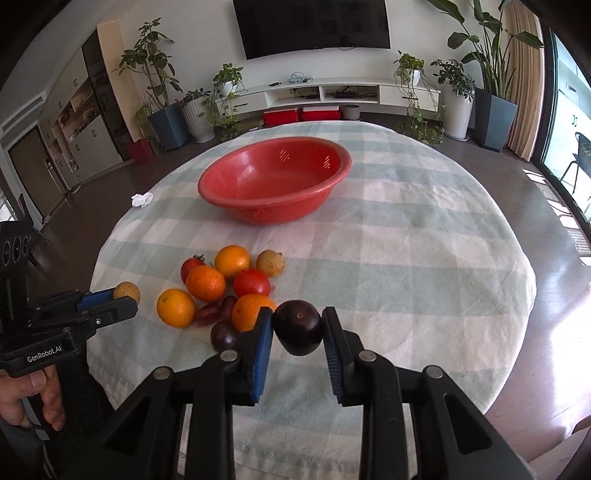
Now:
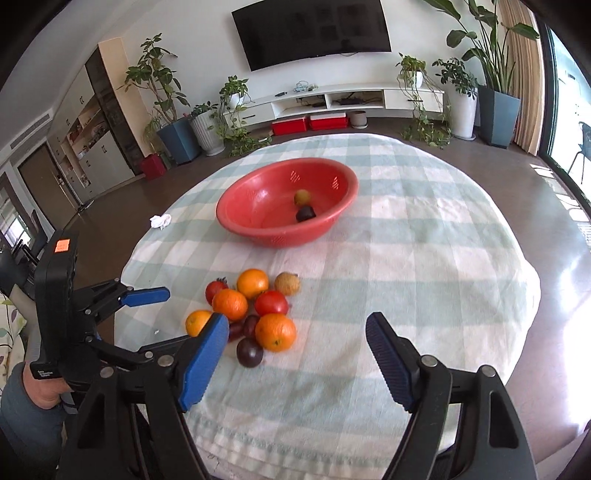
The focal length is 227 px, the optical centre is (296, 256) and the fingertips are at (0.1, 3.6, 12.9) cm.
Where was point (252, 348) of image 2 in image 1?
[228, 333]
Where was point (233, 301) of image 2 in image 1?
[209, 279]
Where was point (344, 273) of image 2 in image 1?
[334, 254]
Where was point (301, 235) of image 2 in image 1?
[288, 207]
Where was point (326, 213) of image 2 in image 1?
[315, 186]
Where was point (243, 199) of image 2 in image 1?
[228, 173]
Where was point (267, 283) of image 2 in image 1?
[248, 261]
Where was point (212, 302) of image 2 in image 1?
[186, 280]
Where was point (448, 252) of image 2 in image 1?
[445, 238]
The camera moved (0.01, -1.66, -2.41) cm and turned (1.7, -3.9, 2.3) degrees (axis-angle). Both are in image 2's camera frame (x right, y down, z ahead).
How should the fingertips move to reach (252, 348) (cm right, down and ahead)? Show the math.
In image 1: (228, 333)
Lens distortion: small
Without the rotation = (228, 333) rotated by (-1.7, 3.9, -2.3) degrees = (247, 342)
Parallax in y = 342 - 348 = -6 px, too small to triangulate
Estimated depth ≈ 19.5 cm
Right of the camera ≈ -4.1 cm
Down from the camera ≈ 8.5 cm
Offset = (right, down, depth) - fingertips = (-4.1, 8.5, 19.5) - (0.1, 3.6, 12.9) = (-4.2, 4.9, 6.6) cm
Between the fingers? no
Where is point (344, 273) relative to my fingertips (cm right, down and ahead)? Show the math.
In image 1: (334, 254)
Lens distortion: small
Without the rotation = (334, 254) rotated by (-1.7, 3.9, -2.3) degrees = (350, 259)
Parallax in y = 259 - 273 = -14 px
Pixels from centre = 259 - 256 = 3 px
Depth = (focal length * move down - pixels from centre * move ahead) / parallax = (227 * (-1.66) - 3 * (-2.41)) / (-14) = (-376.82 - (-7.23)) / (-14) = -369.59 / (-14) = 26.4 cm
Right of the camera = (x - centre x) * depth / focal length = (344 - 296) * 26.4 / 227 = 5.6 cm
Down from the camera = (y - centre y) * depth / focal length = (273 - 256) * 26.4 / 227 = 2.0 cm
Offset = (right, down, depth) - fingertips = (5.6, 2.0, 26.4) - (0.1, 3.6, 12.9) = (5.5, -1.6, 13.5) cm
Between the fingers? no
